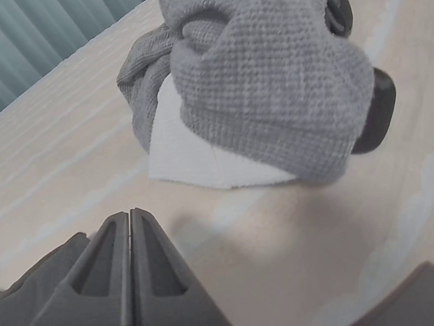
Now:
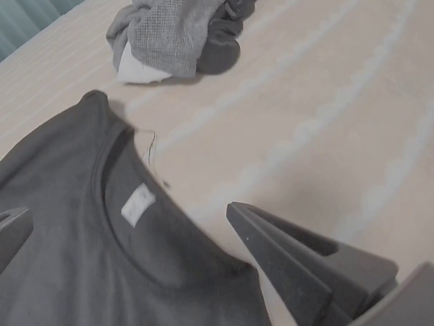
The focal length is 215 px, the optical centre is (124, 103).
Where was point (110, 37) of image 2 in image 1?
[123, 83]
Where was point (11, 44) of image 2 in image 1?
[12, 93]
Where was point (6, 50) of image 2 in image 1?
[6, 100]
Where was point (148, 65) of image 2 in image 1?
[234, 152]
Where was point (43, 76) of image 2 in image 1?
[32, 142]
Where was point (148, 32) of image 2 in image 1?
[243, 70]
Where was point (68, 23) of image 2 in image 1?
[69, 69]
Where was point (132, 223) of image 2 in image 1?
out of view
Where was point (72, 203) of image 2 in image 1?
out of view
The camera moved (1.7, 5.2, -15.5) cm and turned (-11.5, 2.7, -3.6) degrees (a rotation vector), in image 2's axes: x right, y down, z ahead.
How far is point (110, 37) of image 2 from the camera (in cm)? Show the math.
Match in image 1: (123, 83)
Lens distortion: small
Corrected for the turn = (123, 83) rotated by (11.5, -2.7, 3.6) degrees = (115, 38)
Disparity in x = 115 - 110 = 5 px, too small to triangulate
Estimated depth ≈ 39.3 cm
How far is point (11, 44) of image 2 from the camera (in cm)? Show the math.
Match in image 1: (12, 93)
Lens distortion: too large to triangulate
Estimated depth ≈ 132.6 cm
